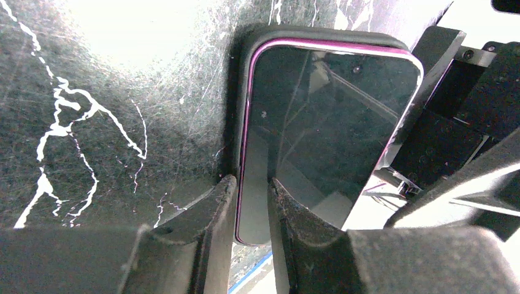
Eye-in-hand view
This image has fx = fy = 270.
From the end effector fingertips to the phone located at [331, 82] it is 6.9 cm.
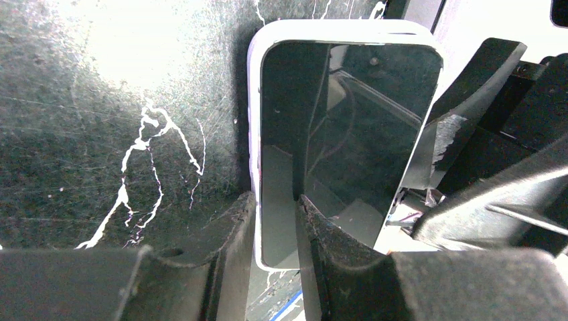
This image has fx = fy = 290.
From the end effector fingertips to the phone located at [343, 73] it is 7.0 cm.
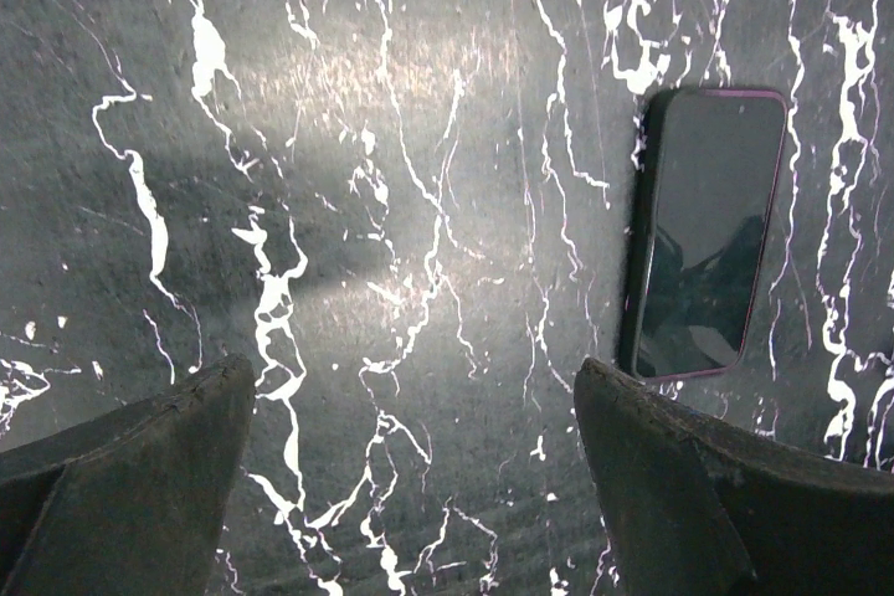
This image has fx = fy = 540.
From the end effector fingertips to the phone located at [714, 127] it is 20.3 cm.
